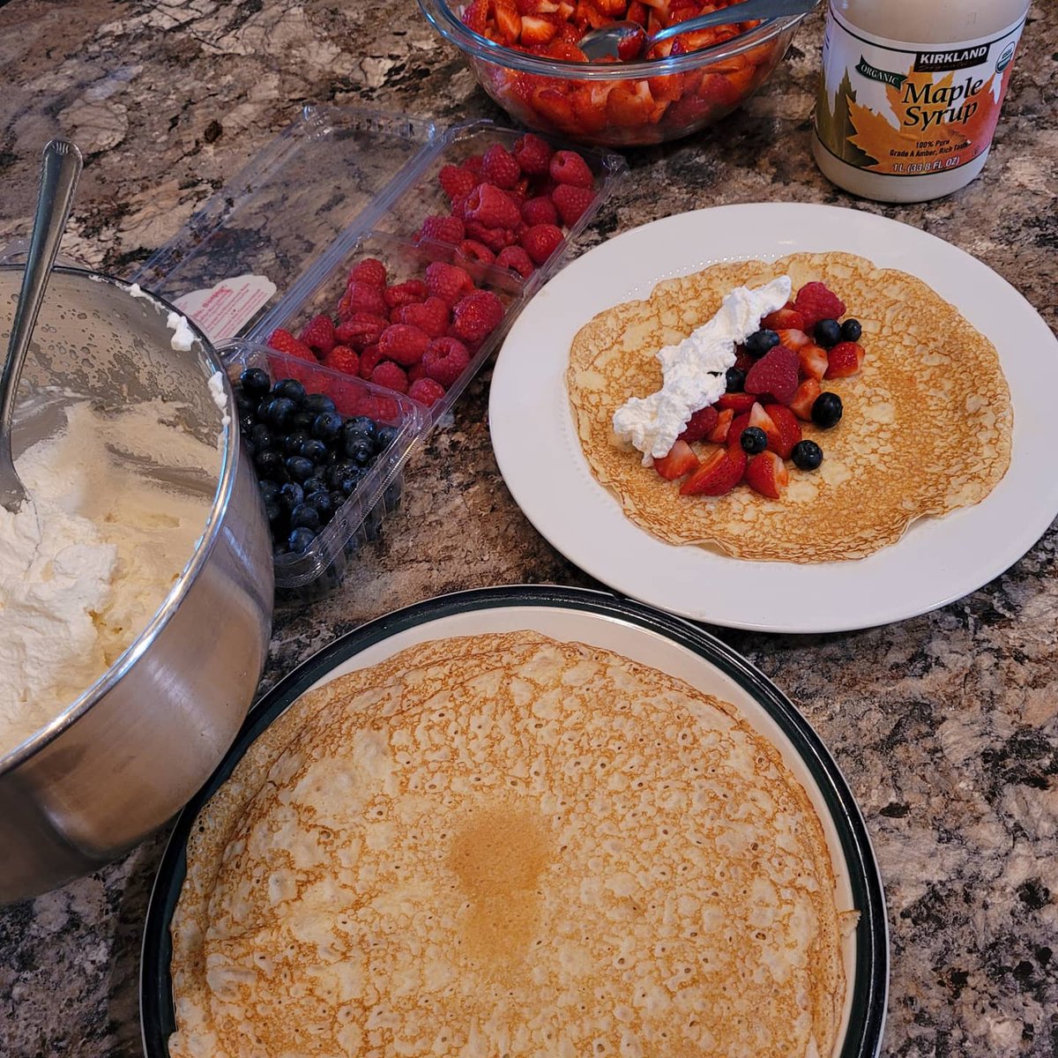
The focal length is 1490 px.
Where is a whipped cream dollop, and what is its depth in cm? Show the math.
Pixel: (695, 370)
Edge pixels: (631, 443), (782, 275)
Apparent size = √((782 − 631)² + (443 − 275)²) = 226 px
Real size ≈ 11.2 cm
Distance from the camera = focal length × real size ÷ apparent size = 1490 × 11.2 ÷ 226 = 73.8 cm
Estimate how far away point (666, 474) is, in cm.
72.2
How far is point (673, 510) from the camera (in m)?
0.708
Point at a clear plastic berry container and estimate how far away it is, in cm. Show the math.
Pixel: (367, 492)
Edge pixels: (329, 369), (339, 583)
Apparent size = √((339 − 329)² + (583 − 369)²) = 214 px
Real size ≈ 10.5 cm
Distance from the camera = focal length × real size ÷ apparent size = 1490 × 10.5 ÷ 214 = 73.1 cm
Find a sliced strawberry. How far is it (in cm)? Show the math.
Pixel: (716, 474)
Edge pixels: (681, 495), (745, 454)
Apparent size = √((745 − 681)² + (495 − 454)²) = 76 px
Real size ≈ 3.6 cm
Distance from the camera = focal length × real size ÷ apparent size = 1490 × 3.6 ÷ 76 = 70.6 cm
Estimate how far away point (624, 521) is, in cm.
70.1
